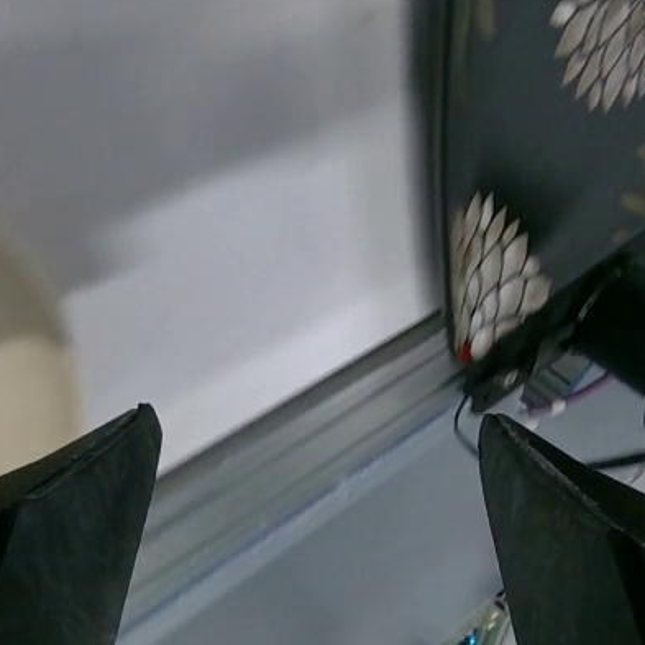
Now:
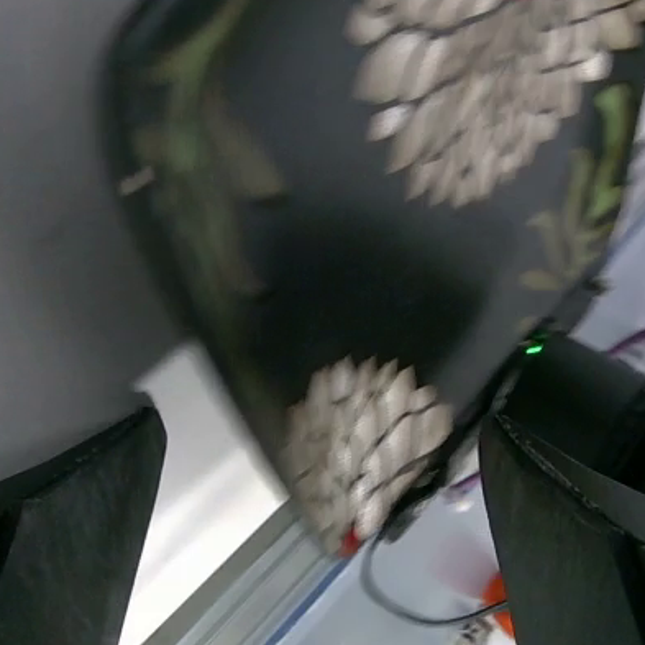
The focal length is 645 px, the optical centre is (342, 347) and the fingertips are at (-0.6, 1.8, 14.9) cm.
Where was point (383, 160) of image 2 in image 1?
[555, 44]
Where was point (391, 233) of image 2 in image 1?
[537, 108]
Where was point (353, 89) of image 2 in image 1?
out of view
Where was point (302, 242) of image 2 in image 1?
[494, 80]
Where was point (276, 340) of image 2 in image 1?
[462, 148]
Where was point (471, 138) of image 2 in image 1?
[610, 53]
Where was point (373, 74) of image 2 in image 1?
out of view
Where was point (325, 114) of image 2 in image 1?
out of view
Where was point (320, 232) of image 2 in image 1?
[506, 79]
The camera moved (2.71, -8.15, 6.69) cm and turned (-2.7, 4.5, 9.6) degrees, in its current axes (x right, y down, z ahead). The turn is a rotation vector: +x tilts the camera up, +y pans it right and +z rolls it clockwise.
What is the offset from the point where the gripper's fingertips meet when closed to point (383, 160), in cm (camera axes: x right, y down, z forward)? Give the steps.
Same point in image 1: (555, 44)
Lens distortion: small
Corrected for the turn = (555, 44) rotated by (2.7, -4.5, -9.6) degrees = (449, -15)
Parallax in y = -15 - 160 = -175 px
Pixels from centre = -15 - 347 = -362 px
Depth = (focal length * move down - pixels from centre * move ahead) / parallax = (645 * (-8.15) - (-362) * 6.69) / (-175) = (-5256.75 - (-2421.78)) / (-175) = -2834.97 / (-175) = 16.2 cm
Right of the camera = (x - centre x) * depth / focal length = (383 - 342) * 16.2 / 645 = 1.0 cm
Down from the camera = (y - centre y) * depth / focal length = (160 - 347) * 16.2 / 645 = -4.7 cm
Offset = (right, down, depth) - fingertips = (1.0, -4.7, 16.2) - (-0.6, 1.8, 14.9) = (1.6, -6.5, 1.3) cm
Is that point where the fingertips would close? no
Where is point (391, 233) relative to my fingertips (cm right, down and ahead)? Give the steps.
Same point in image 1: (537, 108)
Lens distortion: small
Corrected for the turn = (537, 108) rotated by (2.7, -4.5, -9.6) degrees = (442, 52)
Parallax in y = 52 - 233 = -181 px
Pixels from centre = 52 - 347 = -295 px
Depth = (focal length * move down - pixels from centre * move ahead) / parallax = (645 * (-8.15) - (-295) * 6.69) / (-181) = (-5256.75 - (-1973.55)) / (-181) = -3283.2 / (-181) = 18.1 cm
Right of the camera = (x - centre x) * depth / focal length = (391 - 342) * 18.1 / 645 = 1.4 cm
Down from the camera = (y - centre y) * depth / focal length = (233 - 347) * 18.1 / 645 = -3.2 cm
Offset = (right, down, depth) - fingertips = (1.4, -3.2, 18.1) - (-0.6, 1.8, 14.9) = (2.0, -5.0, 3.2) cm
Is that point where the fingertips would close? no
